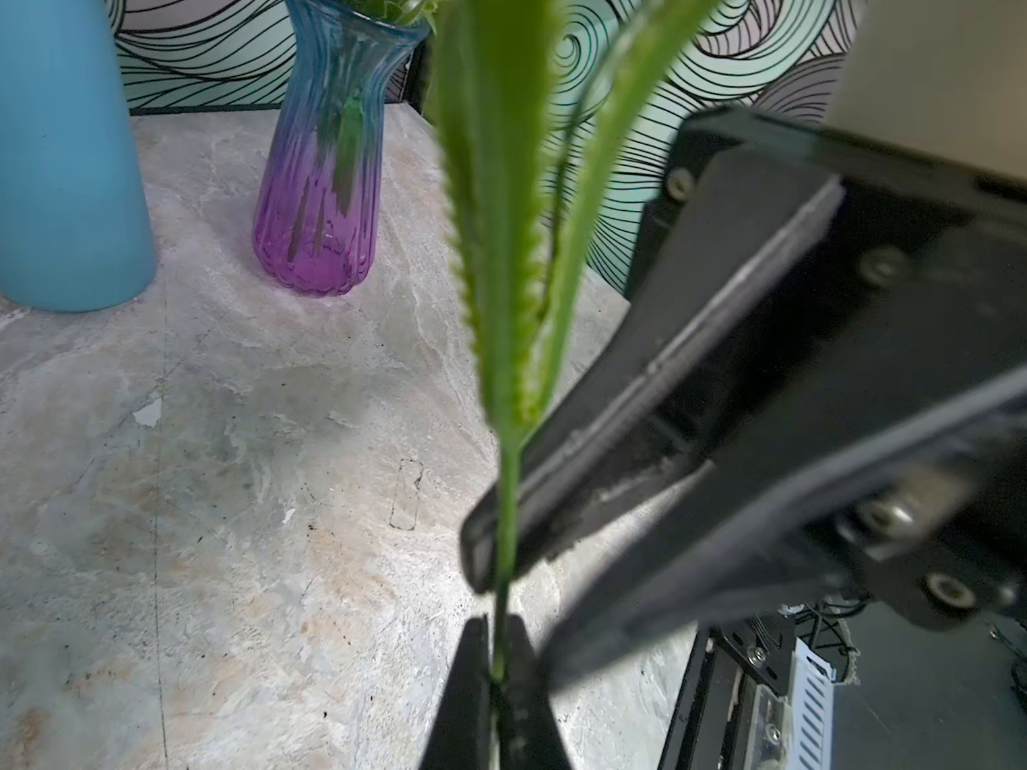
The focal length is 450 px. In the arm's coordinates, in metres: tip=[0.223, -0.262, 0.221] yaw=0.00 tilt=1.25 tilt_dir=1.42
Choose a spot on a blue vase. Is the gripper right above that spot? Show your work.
Blue vase: at (1, 27)
Going straight down, the gripper lands at: (494, 631)
Error right in the image ≈ -0.228 m
Error up in the image ≈ 0.225 m
Image right, in the arm's axes = (cos(yaw), sin(yaw)) = (cos(0.00), sin(0.00)) = (1.000, 0.000)
Image up, in the arm's axes = (-sin(yaw), cos(yaw)) = (0.000, 1.000)
Move = error right * image right + error up * image up = -0.228 * (1.000, 0.000) + 0.225 * (0.000, 1.000) = (-0.228, 0.225) m
Goal = tip + move = (0.223, -0.262) + (-0.228, 0.225) = (-0.005, -0.037) m
Distance to move = sqrt((-0.228)^2 + 0.225^2) = 0.320 m
Lined up (within 0.02 m)? 0.320 >= 0.02, so no
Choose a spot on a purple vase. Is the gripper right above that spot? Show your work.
Purple vase: at (320, 190)
Going straight down, the gripper lands at: (494, 631)
Error right in the image ≈ -0.098 m
Error up in the image ≈ 0.315 m
Image right, in the arm's axes = (cos(yaw), sin(yaw)) = (cos(0.00), sin(0.00)) = (1.000, 0.000)
Image up, in the arm's axes = (-sin(yaw), cos(yaw)) = (0.000, 1.000)
Move = error right * image right + error up * image up = -0.098 * (1.000, 0.000) + 0.315 * (0.000, 1.000) = (-0.098, 0.315) m
Goal = tip + move = (0.223, -0.262) + (-0.098, 0.315) = (0.125, 0.053) m
Distance to move = sqrt((-0.098)^2 + 0.315^2) = 0.330 m
Lined up (within 0.02 m)? 0.330 >= 0.02, so no
